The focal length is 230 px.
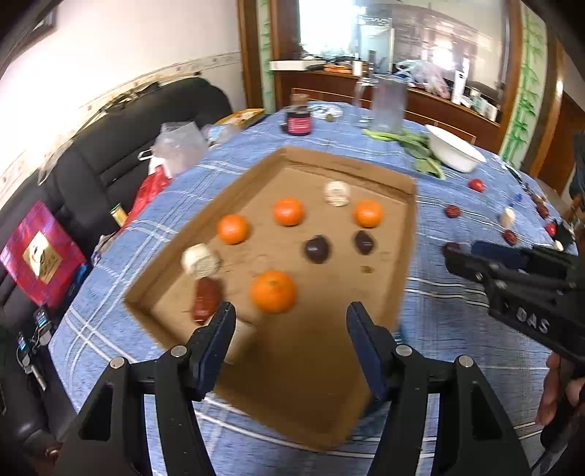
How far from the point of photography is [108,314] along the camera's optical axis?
16.8 cm

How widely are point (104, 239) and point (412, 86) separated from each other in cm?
148.1

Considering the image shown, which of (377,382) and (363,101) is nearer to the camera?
(377,382)

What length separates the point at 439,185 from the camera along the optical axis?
308 mm

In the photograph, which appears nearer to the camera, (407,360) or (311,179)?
(407,360)

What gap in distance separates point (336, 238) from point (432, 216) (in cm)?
15.1

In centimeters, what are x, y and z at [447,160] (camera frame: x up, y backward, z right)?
(17.2, -34.8, 31.3)

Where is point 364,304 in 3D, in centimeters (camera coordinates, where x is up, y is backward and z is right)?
(-5.2, -18.8, 6.5)

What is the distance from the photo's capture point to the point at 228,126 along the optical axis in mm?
896

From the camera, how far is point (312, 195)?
29.0 centimetres

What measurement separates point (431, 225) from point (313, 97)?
1.064m

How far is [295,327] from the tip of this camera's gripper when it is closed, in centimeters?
5.5

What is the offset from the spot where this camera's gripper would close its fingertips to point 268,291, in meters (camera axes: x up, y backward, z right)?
(0.001, -0.036, -0.017)

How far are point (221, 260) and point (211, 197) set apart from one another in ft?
0.388

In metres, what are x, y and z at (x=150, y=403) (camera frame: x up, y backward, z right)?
(-0.128, -0.122, -0.115)

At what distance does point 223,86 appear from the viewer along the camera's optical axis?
1.225 metres

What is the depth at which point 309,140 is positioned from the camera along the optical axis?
410 mm

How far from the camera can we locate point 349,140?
422 millimetres

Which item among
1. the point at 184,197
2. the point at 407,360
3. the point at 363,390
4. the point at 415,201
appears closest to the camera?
the point at 407,360

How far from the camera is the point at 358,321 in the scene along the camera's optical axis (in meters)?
0.092

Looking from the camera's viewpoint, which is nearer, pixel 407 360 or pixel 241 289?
pixel 407 360

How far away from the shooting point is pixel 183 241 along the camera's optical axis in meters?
0.211

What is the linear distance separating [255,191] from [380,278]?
194mm

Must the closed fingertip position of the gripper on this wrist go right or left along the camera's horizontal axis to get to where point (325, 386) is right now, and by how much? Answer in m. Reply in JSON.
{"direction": "right", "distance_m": 0.025}

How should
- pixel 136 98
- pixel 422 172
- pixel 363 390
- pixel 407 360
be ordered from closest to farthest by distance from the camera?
pixel 407 360 < pixel 363 390 < pixel 422 172 < pixel 136 98

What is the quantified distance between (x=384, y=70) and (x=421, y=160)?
0.887 m

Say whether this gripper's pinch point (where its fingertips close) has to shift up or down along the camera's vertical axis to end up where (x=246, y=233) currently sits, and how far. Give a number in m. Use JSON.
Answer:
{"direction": "up", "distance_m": 0.048}
